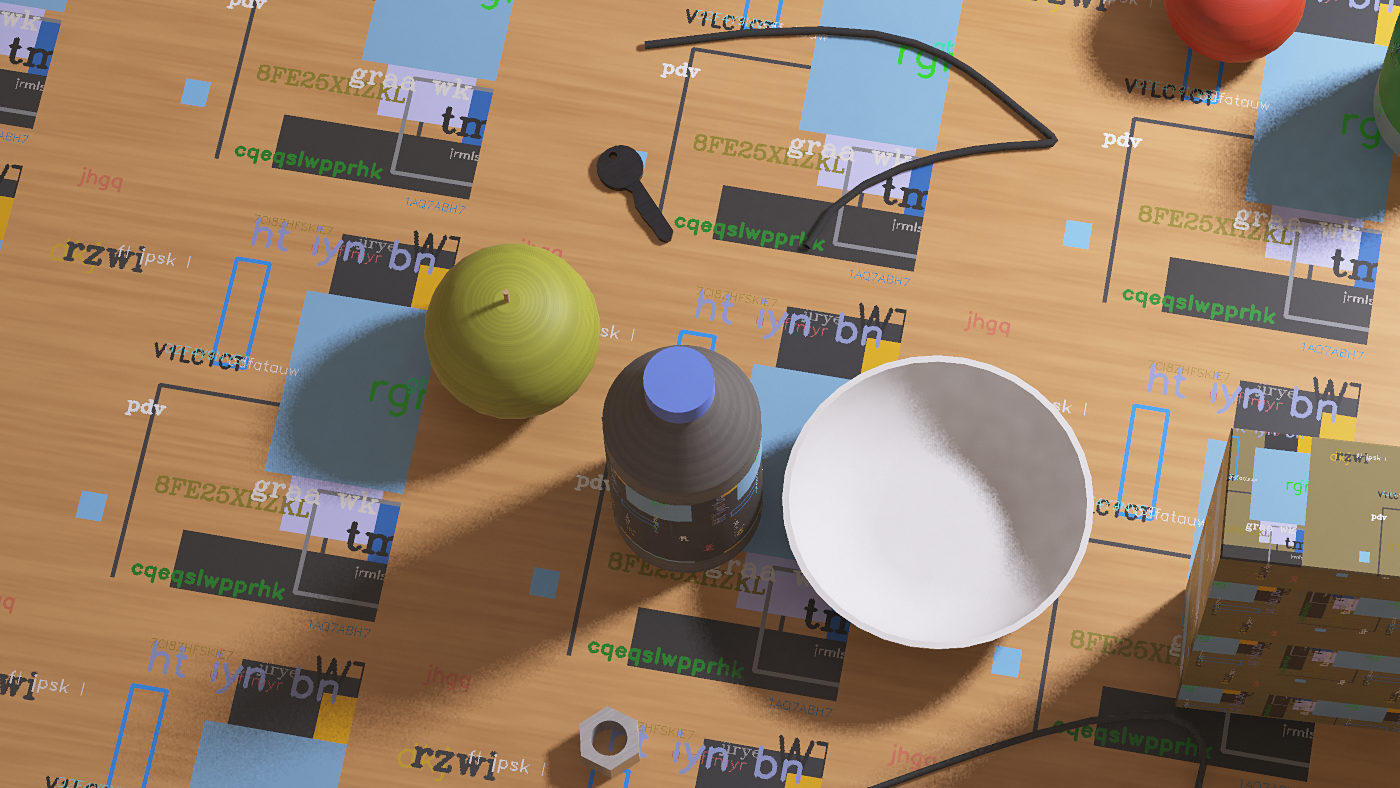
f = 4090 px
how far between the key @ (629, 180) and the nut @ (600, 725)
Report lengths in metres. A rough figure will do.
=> 0.3 m.
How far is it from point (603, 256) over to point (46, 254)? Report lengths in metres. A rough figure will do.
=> 0.3 m.
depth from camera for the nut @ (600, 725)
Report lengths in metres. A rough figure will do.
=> 1.8 m.
